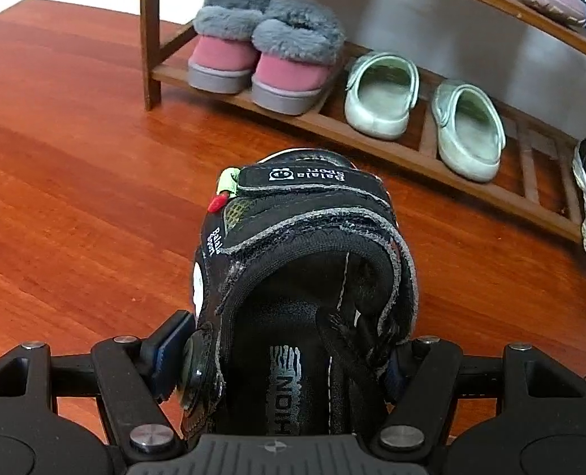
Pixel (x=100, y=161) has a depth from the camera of 431 mm.
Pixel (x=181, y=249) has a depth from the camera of 384 mm.
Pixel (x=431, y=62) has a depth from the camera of 567 mm.
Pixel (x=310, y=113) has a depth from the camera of 451 mm.
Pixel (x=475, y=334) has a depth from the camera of 379 mm.
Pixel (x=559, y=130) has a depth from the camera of 557 mm.
